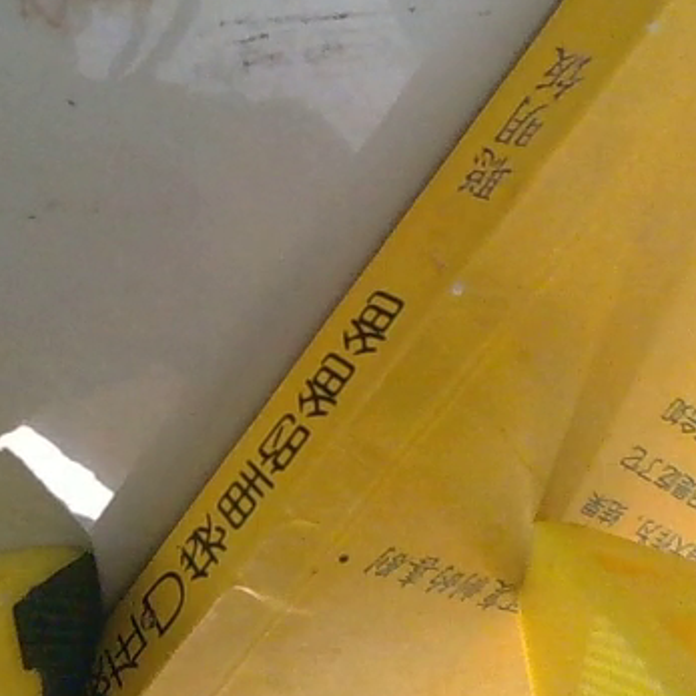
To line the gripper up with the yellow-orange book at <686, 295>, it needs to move 0.04 m right.
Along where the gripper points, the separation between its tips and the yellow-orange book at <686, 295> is 0.01 m.
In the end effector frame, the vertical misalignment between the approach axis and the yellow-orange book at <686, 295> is 0.03 m up.
